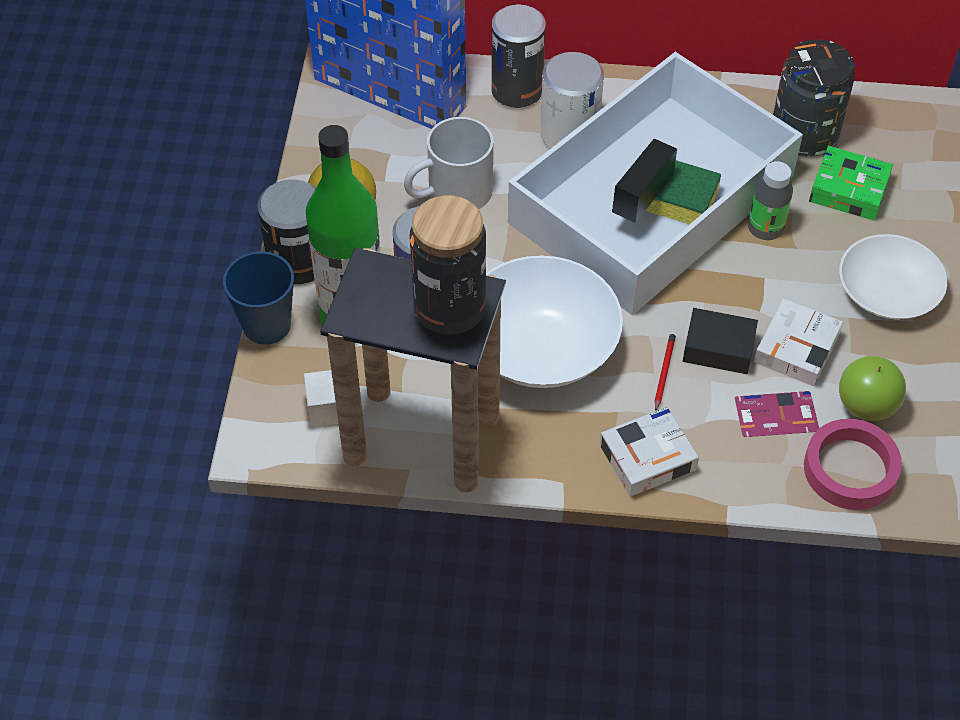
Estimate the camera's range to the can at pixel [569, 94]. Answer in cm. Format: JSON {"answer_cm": 194}
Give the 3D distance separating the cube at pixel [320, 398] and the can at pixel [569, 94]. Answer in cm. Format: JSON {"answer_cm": 49}
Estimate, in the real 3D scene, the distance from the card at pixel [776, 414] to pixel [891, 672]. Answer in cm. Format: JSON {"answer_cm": 72}
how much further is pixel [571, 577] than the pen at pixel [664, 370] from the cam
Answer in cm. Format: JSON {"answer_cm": 61}
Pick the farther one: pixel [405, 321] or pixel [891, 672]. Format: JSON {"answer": "pixel [891, 672]"}
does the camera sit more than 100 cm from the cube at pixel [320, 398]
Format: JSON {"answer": true}
